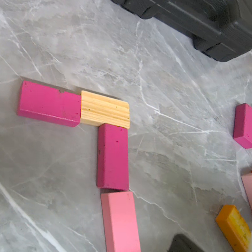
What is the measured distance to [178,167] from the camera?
293 millimetres

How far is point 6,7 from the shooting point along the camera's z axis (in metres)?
0.200

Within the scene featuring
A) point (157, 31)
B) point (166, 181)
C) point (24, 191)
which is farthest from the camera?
point (157, 31)

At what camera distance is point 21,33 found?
204 mm

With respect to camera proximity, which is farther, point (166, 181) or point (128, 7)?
point (128, 7)

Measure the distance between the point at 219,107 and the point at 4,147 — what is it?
324mm

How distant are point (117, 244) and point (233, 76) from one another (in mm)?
350

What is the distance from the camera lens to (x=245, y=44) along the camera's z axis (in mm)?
372

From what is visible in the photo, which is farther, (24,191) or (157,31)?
(157,31)

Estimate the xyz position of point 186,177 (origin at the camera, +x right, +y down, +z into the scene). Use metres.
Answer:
(0.069, 0.060, 0.297)

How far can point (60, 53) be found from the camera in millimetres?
228

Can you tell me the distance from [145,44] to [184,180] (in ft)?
0.573

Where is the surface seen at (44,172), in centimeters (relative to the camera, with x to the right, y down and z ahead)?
(-7.4, 4.0, 18.4)

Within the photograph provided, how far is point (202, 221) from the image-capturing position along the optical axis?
29.2 centimetres

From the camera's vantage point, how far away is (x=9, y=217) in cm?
15.6

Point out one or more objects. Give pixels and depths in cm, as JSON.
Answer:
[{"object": "magenta block", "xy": [112, 155], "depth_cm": 21.9}]

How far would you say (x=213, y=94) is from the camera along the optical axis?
1.257ft

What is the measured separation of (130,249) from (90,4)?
266 mm
